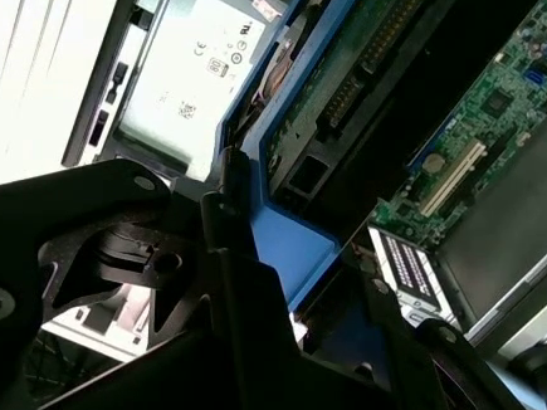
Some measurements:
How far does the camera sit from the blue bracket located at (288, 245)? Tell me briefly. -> Somewhere near 13.5 centimeters.
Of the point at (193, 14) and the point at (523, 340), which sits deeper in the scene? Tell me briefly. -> The point at (523, 340).
